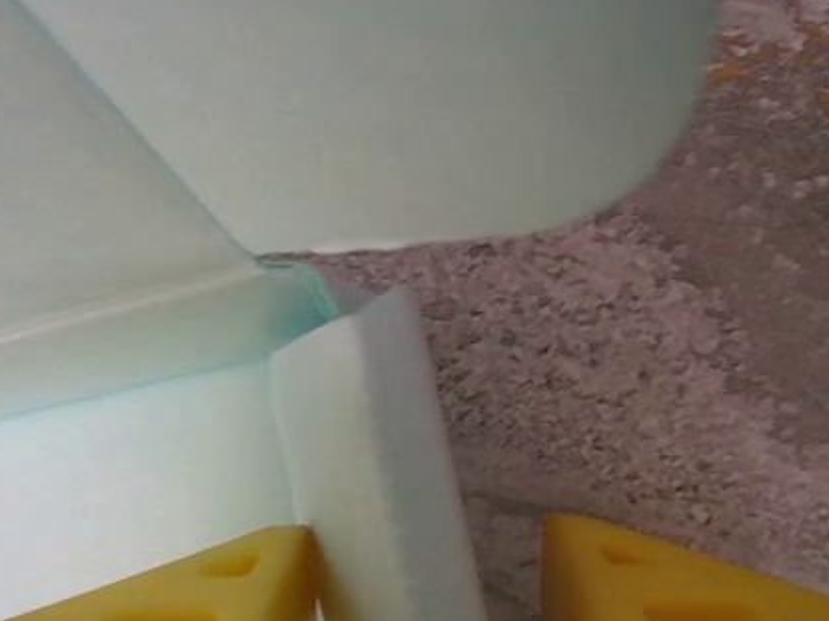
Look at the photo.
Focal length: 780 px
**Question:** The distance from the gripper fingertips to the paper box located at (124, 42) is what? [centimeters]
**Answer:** 8.7 centimeters, roughly.

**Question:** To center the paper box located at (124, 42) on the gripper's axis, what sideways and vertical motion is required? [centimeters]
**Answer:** The gripper should go 4.6 centimeters to the left and 5.2 centimeters up.

